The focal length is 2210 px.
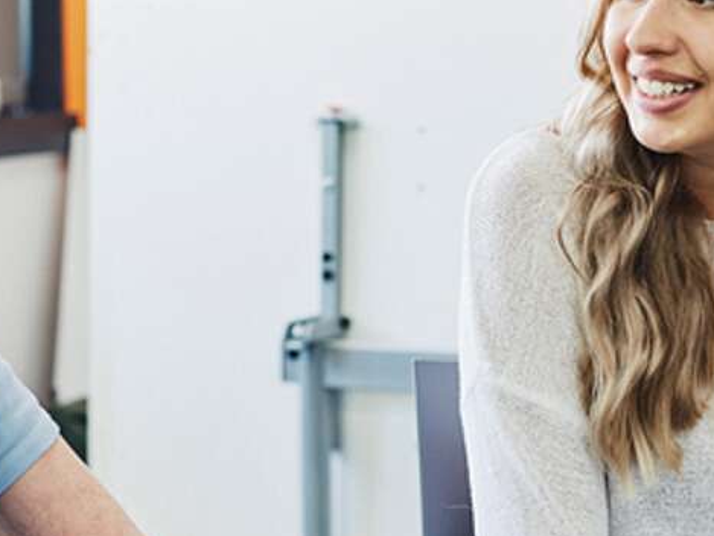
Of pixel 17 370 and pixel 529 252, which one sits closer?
pixel 529 252

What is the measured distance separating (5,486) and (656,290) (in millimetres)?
565

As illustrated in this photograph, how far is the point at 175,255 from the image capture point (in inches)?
132

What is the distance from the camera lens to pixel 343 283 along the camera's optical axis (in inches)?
127

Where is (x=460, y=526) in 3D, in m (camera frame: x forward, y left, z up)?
(2.12, -0.10, -0.25)

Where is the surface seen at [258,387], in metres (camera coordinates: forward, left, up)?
(3.31, 0.15, -0.18)

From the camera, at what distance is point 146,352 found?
338 cm

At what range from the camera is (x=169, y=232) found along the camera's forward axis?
11.0ft

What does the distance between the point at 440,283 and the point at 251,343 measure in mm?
323

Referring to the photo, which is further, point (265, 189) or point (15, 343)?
point (15, 343)

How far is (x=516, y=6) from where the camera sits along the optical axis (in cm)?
313

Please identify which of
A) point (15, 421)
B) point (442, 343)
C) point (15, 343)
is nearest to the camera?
point (15, 421)

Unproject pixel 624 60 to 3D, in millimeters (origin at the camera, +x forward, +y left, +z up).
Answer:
(1901, -228, 177)

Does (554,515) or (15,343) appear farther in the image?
(15,343)

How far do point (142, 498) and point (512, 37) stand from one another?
3.02ft

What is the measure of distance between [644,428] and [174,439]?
165 centimetres

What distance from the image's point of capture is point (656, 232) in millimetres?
1884

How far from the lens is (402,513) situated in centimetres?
325

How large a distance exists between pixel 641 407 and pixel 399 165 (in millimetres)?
1400

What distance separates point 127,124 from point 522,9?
0.65m

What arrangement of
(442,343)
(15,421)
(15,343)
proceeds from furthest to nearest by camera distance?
(15,343)
(442,343)
(15,421)

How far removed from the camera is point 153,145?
11.0ft

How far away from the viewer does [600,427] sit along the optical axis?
1808 millimetres
